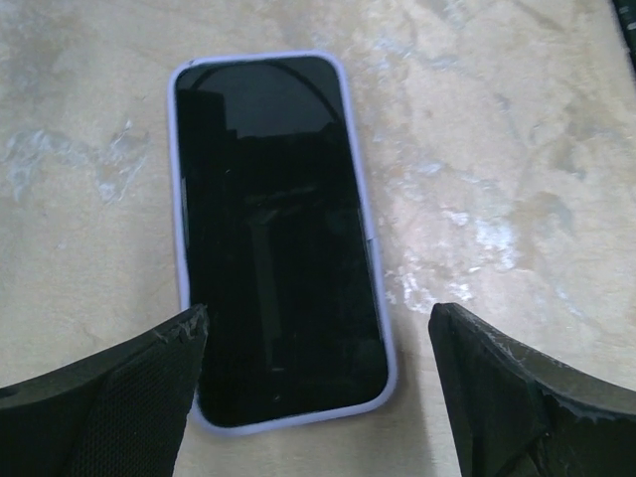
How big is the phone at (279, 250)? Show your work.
Actual size ≈ 15.7 cm
Edge pixels: (260, 55), (297, 423)
Size in pixels = sqrt((297 - 260)^2 + (423 - 55)^2) = 370 px
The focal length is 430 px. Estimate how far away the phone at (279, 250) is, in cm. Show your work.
Distance from the camera = focal length * actual size / size in pixels = 430 * 15.7 / 370 = 18.2 cm
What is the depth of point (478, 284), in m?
0.178
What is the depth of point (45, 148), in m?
0.179
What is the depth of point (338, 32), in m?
0.205
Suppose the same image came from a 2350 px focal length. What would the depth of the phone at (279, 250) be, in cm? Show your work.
Distance from the camera = focal length * actual size / size in pixels = 2350 * 15.7 / 370 = 99.7 cm
